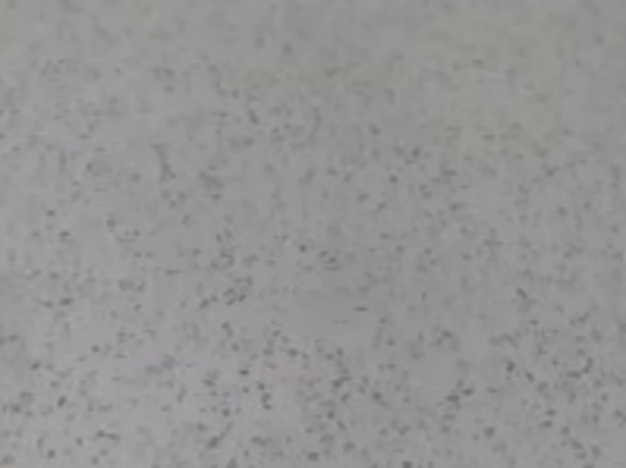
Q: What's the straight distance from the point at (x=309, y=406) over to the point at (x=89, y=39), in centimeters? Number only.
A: 23.4
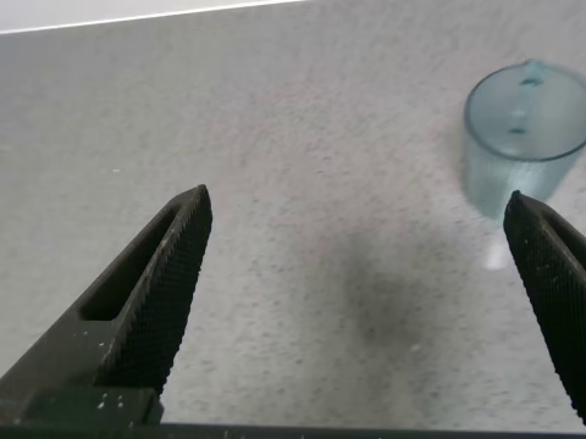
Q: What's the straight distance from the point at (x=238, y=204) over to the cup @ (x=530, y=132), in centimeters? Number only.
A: 29.1
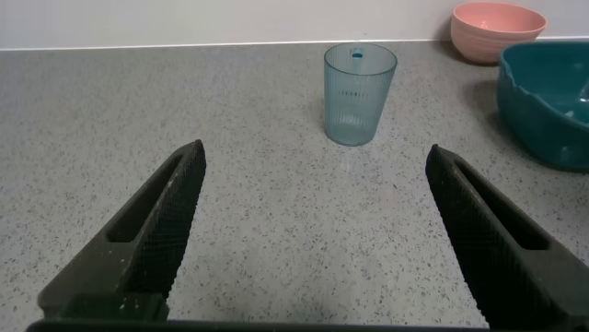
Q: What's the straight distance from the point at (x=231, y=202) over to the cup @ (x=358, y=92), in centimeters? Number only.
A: 18.9
